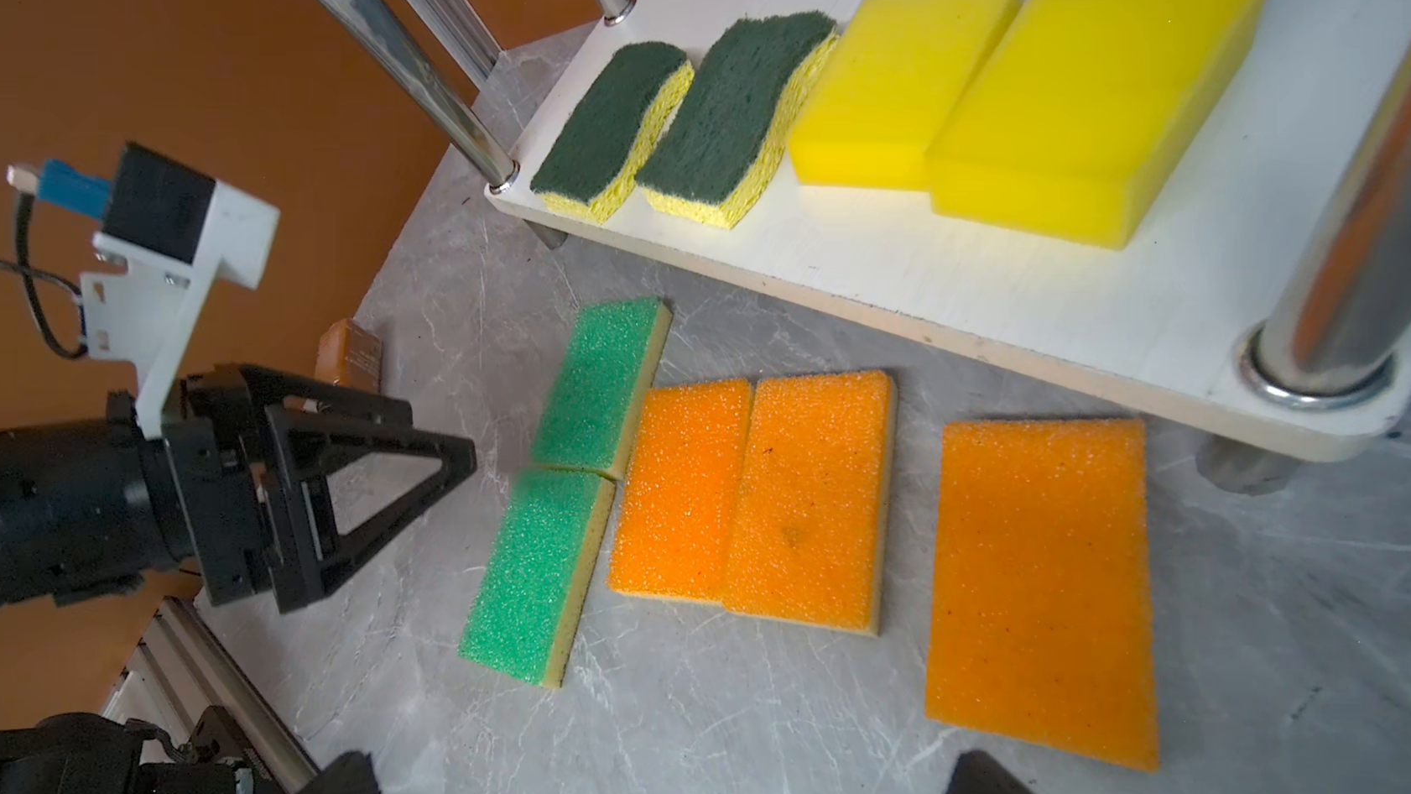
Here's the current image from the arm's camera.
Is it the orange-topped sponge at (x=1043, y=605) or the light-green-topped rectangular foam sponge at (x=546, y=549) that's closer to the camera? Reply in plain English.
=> Between the light-green-topped rectangular foam sponge at (x=546, y=549) and the orange-topped sponge at (x=1043, y=605), the nearer to the camera turns out to be the orange-topped sponge.
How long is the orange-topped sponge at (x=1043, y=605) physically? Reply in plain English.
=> The longest side of the orange-topped sponge at (x=1043, y=605) is approximately 0.112 m.
